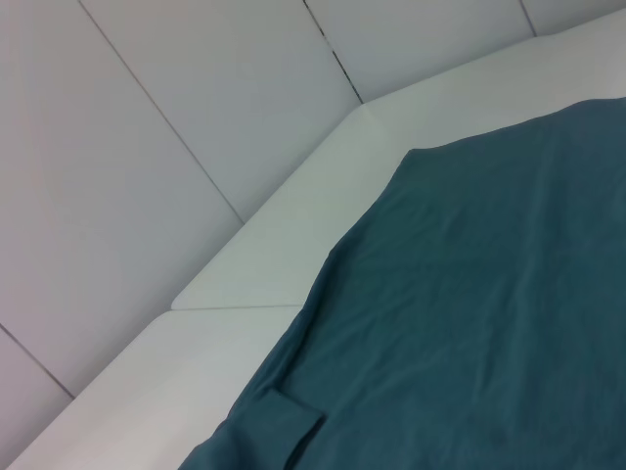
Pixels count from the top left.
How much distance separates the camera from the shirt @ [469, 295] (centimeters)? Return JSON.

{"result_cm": 48.7}

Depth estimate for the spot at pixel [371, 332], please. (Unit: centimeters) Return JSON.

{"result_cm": 52.4}

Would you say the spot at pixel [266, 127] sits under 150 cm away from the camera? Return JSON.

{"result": true}

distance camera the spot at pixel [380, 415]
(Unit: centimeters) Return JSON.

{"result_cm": 43.1}

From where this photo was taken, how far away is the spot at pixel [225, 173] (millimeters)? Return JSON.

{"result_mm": 1021}

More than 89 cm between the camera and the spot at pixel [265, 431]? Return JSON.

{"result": false}

